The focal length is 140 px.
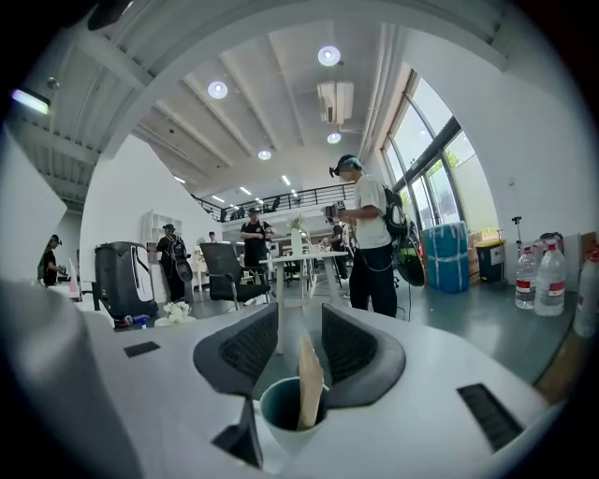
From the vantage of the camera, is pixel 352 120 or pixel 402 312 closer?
pixel 402 312

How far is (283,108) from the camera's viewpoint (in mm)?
4057

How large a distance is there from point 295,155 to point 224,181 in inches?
162.82

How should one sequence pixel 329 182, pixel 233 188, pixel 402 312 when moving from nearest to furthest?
pixel 402 312
pixel 329 182
pixel 233 188

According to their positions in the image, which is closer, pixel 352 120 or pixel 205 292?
pixel 205 292

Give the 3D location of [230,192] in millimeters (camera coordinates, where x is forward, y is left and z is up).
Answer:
(7401, 3967, 2539)

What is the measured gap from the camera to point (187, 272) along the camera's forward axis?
2.293 meters

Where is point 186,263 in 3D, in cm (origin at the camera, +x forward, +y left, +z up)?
(231.4, 222.8, -52.7)

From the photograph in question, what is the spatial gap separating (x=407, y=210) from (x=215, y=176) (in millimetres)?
9160

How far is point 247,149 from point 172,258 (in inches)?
231.50

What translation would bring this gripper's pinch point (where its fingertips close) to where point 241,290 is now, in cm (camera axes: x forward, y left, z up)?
(117.8, 57.7, -48.0)

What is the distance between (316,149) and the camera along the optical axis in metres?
5.990

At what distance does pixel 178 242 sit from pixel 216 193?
19.670ft

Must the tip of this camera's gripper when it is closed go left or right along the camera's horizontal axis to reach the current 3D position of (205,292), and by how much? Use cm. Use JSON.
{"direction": "left", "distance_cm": 235.0}

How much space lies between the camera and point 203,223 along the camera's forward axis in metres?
3.880

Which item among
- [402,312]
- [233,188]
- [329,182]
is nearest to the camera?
[402,312]

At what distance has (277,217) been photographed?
638.0cm

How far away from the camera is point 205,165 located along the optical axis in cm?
600.6

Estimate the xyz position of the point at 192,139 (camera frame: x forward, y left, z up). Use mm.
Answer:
(4306, 4464, 4014)

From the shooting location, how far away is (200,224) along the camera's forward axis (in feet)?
12.280

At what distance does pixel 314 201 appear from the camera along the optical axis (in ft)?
19.938

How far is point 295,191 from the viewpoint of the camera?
22.140ft

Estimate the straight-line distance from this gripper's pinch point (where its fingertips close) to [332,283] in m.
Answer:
0.857

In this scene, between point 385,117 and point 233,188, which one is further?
point 233,188

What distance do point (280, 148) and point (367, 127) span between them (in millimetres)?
4085

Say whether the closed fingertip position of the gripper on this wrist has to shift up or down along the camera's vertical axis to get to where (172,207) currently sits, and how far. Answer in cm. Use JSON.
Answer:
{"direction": "up", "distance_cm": 78.4}

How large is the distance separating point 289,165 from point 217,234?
446.7 cm
